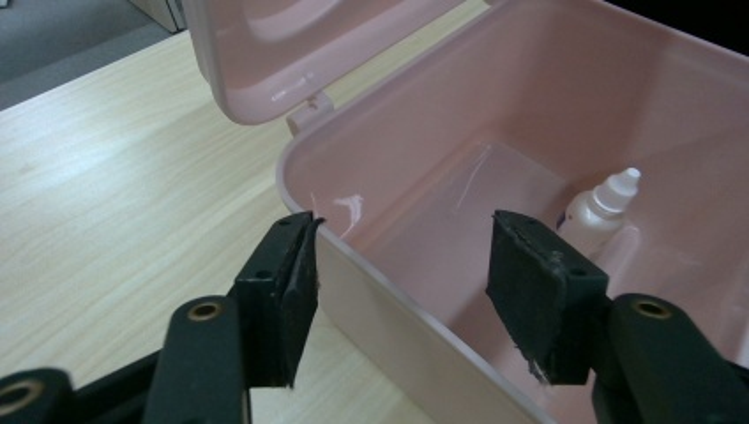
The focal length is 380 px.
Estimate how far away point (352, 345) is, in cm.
23.2
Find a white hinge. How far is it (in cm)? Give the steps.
Position in the image: (318, 106)
Opposite edges: (289, 127), (330, 98)
Size in the image = √((330 − 289)² + (127 − 98)²) = 50 px
Physical size ≈ 2.1 cm
Distance from the camera = focal length × physical size ÷ size in the image = 380 × 2.1 ÷ 50 = 16.0 cm
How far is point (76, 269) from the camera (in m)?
0.254
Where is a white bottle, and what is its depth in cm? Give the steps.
Position in the image: (590, 221)
Opposite edges: (587, 191), (620, 225)
Size in the image = √((620 − 587)² + (225 − 191)²) = 47 px
Physical size ≈ 2.6 cm
Distance from the camera = focal length × physical size ÷ size in the image = 380 × 2.6 ÷ 47 = 21.0 cm
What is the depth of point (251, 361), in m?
0.074
